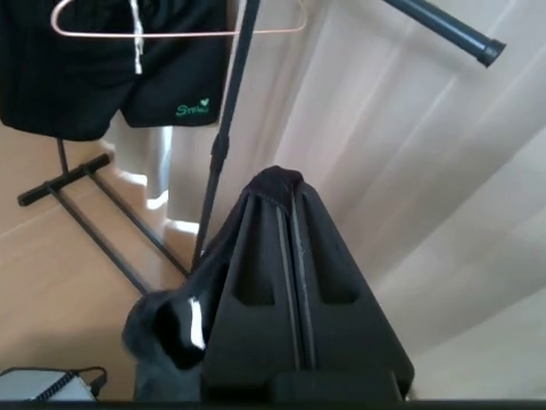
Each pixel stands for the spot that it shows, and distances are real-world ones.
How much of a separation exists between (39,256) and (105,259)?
0.747 ft

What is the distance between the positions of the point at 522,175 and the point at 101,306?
4.112 feet

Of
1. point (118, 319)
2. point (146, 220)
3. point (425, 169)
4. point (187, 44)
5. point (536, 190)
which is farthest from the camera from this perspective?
point (146, 220)

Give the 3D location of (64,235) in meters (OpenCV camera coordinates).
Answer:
(-0.800, 0.115, 1.364)

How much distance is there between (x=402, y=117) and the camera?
0.667 m

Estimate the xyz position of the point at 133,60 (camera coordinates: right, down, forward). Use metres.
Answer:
(-0.311, -0.322, 0.802)

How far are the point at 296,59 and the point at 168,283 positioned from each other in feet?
3.164

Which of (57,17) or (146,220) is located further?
(146,220)

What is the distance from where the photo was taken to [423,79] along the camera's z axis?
609 millimetres

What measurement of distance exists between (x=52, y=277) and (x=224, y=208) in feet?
2.165

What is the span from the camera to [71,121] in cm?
88.5

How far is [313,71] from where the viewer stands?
70.9cm

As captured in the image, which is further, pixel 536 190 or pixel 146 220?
pixel 146 220

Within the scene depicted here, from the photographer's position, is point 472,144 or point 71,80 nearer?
point 472,144

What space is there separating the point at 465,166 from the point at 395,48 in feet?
0.781

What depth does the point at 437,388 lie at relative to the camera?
3.258 ft

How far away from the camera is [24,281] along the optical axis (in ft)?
4.009

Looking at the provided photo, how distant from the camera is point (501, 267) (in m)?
0.688

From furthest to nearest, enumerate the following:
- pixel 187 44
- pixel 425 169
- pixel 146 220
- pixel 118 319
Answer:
pixel 146 220 > pixel 118 319 > pixel 187 44 > pixel 425 169

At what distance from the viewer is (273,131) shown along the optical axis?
0.918 meters

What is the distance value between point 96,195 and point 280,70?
106.1 cm

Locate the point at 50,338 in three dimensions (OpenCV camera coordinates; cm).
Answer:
(-71.9, 43.3, 114.3)

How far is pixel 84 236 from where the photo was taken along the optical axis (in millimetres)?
1385
